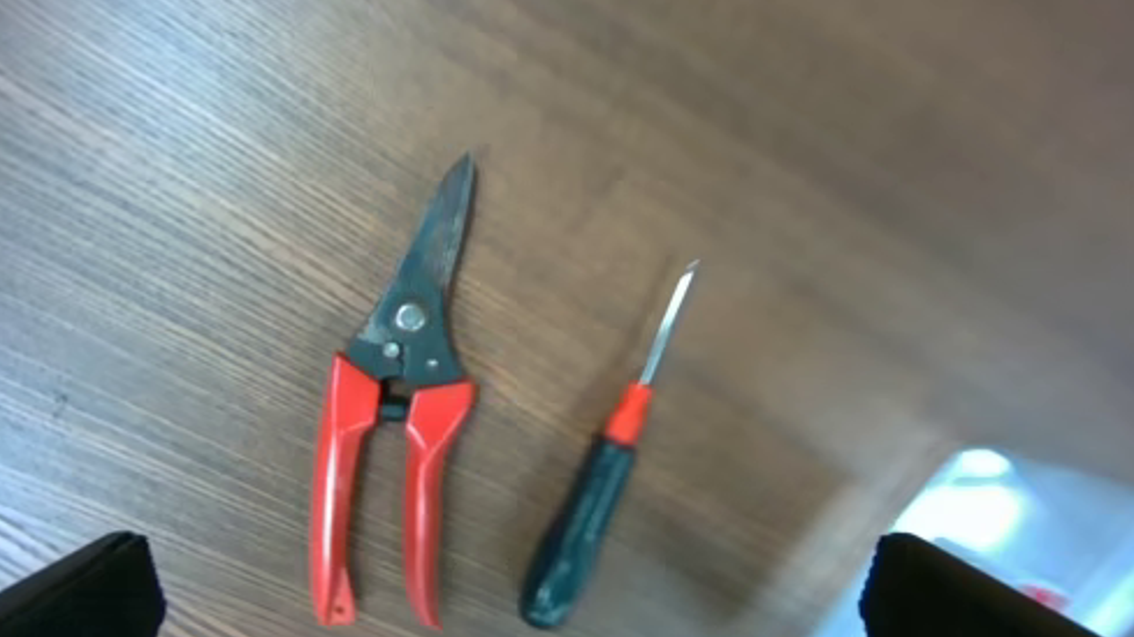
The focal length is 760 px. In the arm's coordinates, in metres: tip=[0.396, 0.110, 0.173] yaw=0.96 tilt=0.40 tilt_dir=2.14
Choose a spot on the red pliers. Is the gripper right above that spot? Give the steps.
Red pliers: pixel (402, 381)
Spot straight below the gripper: (438, 354)
Gap right in the picture ≈ -0.013 m
Gap up in the picture ≈ -0.010 m
Picture right, in the arm's axes = (cos(yaw), sin(yaw)) = (cos(0.96), sin(0.96)) = (0.574, 0.819)
Picture up, in the arm's axes = (-sin(yaw), cos(yaw)) = (-0.819, 0.574)
Move = gap right × picture right + gap up × picture up = -0.013 × (0.574, 0.819) + (-0.010) × (-0.819, 0.574) = (0.001, -0.016) m
Goal = tip + move = (0.396, 0.110) + (0.001, -0.016) = (0.397, 0.094) m
Distance to move = √(0.001² + (-0.016)²) = 0.016 m
Lined up (within 0.02 m)? 0.016 < 0.02, so yes
